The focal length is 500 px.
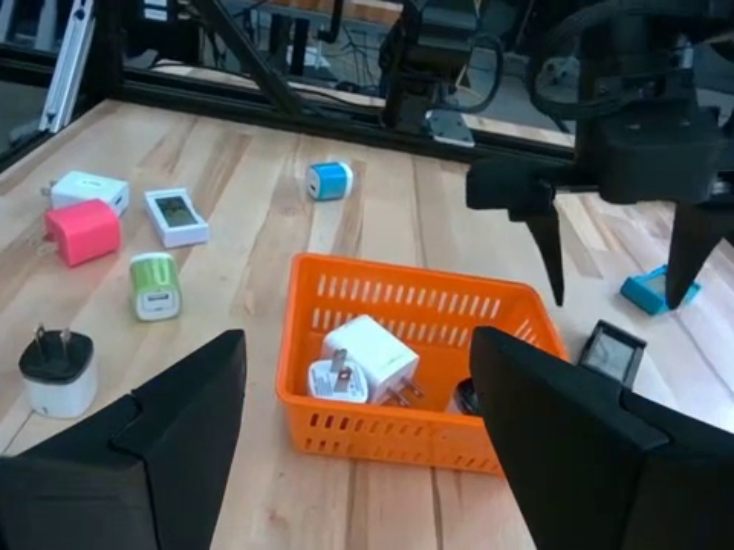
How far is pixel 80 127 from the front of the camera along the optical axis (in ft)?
1.626

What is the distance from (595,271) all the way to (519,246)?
0.071m

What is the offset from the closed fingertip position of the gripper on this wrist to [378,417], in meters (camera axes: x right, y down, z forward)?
(0.004, 0.047, 0.118)

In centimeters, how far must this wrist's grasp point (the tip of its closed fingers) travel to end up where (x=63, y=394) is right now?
20.1

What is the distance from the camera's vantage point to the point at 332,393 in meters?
0.251

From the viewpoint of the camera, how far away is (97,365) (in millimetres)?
274

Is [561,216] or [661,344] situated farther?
[561,216]

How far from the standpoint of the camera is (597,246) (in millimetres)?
508

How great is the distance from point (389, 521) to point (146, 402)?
0.676 ft

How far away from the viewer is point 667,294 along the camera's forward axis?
339 mm

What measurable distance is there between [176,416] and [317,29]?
5.109 feet

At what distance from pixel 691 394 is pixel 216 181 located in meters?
0.418

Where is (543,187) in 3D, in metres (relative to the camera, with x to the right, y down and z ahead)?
(0.107, -0.054, 0.315)

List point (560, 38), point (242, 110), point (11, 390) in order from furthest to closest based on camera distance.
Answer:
1. point (242, 110)
2. point (560, 38)
3. point (11, 390)

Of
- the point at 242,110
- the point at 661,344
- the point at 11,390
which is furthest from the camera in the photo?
the point at 242,110

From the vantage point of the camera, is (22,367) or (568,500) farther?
(22,367)

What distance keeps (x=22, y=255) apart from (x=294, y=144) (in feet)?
1.025

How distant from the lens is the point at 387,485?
10.19 inches

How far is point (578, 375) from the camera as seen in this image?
0.273 feet

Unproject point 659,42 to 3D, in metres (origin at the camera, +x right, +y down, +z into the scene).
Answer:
(0.151, -0.121, 0.268)

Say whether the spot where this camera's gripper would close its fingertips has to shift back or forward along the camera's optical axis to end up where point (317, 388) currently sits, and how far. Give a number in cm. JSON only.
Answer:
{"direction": "forward", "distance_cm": 14.2}

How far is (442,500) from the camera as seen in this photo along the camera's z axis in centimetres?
25.9

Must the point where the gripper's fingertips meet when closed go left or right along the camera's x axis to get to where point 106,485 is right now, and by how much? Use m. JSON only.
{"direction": "left", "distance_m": 0.027}

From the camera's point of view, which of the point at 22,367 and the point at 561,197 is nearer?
the point at 22,367

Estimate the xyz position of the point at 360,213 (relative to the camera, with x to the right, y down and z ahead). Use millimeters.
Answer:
(-8, -58, 469)

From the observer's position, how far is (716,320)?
1.467 ft

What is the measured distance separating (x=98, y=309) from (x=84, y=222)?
64 mm
